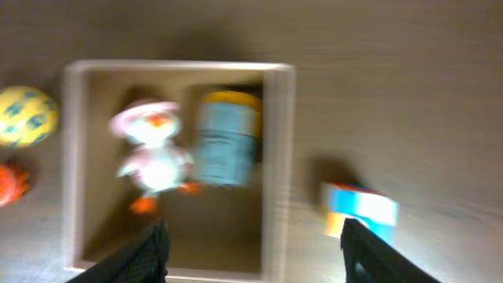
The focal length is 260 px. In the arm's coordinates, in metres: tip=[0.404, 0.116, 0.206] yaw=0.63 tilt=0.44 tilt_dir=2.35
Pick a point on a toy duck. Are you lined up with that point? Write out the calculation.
Toy duck: pixel (147, 124)
Going straight down, the gripper lands at: (262, 171)
Offset right in the picture ≈ -0.121 m
Offset up in the picture ≈ 0.052 m
Picture right, in the arm's axes = (cos(yaw), sin(yaw)) = (cos(0.63), sin(0.63)) = (0.808, 0.589)
Picture up, in the arm's axes = (-sin(yaw), cos(yaw)) = (-0.589, 0.808)
Move = offset right × picture right + offset up × picture up = -0.121 × (0.808, 0.589) + 0.052 × (-0.589, 0.808) = (-0.128, -0.029) m
New position = tip + move = (0.404, 0.116) + (-0.128, -0.029) = (0.276, 0.087) m
Distance to move = √((-0.128)² + (-0.029)²) = 0.131 m
Lined up (within 0.02 m)? 0.131 ≥ 0.02, so no
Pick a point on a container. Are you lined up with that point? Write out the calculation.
Container: pixel (225, 222)
Going straight down, the gripper lands at: (262, 171)
Offset right in the picture ≈ -0.044 m
Offset up in the picture ≈ -0.064 m
Picture right, in the arm's axes = (cos(yaw), sin(yaw)) = (cos(0.63), sin(0.63)) = (0.808, 0.589)
Picture up, in the arm's axes = (-sin(yaw), cos(yaw)) = (-0.589, 0.808)
Move = offset right × picture right + offset up × picture up = -0.044 × (0.808, 0.589) + (-0.064) × (-0.589, 0.808) = (0.002, -0.078) m
New position = tip + move = (0.404, 0.116) + (0.002, -0.078) = (0.406, 0.038) m
Distance to move = √(0.002² + (-0.078)²) = 0.078 m
Lined up (within 0.02 m)? 0.078 ≥ 0.02, so no
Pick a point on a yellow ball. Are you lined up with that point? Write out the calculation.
Yellow ball: pixel (28, 108)
Going straight down, the gripper lands at: (262, 171)
Offset right in the picture ≈ -0.261 m
Offset up in the picture ≈ 0.069 m
Picture right, in the arm's axes = (cos(yaw), sin(yaw)) = (cos(0.63), sin(0.63)) = (0.808, 0.589)
Picture up, in the arm's axes = (-sin(yaw), cos(yaw)) = (-0.589, 0.808)
Move = offset right × picture right + offset up × picture up = -0.261 × (0.808, 0.589) + 0.069 × (-0.589, 0.808) = (-0.252, -0.098) m
New position = tip + move = (0.404, 0.116) + (-0.252, -0.098) = (0.152, 0.018) m
Distance to move = √((-0.252)² + (-0.098)²) = 0.270 m
Lined up (within 0.02 m)? 0.270 ≥ 0.02, so no
